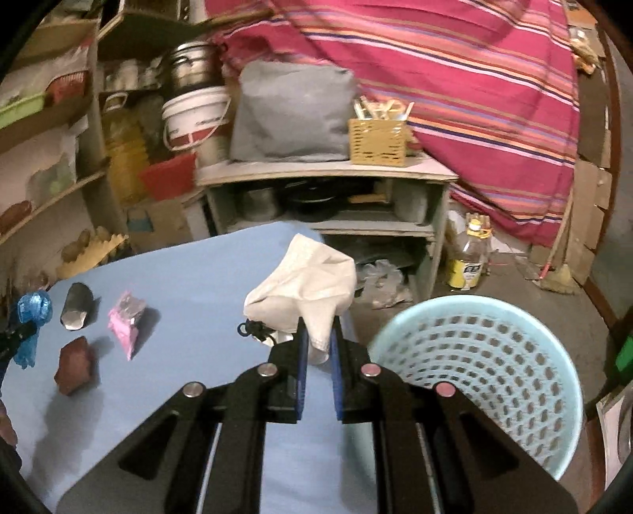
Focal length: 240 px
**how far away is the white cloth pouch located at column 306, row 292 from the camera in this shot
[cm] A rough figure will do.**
14

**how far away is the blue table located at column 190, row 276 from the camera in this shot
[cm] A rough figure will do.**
35

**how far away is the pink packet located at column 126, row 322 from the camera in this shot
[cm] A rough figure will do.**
23

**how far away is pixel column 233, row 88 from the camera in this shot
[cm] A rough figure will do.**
82

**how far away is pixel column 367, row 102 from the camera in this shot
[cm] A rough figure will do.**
54

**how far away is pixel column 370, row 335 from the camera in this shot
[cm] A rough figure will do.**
82

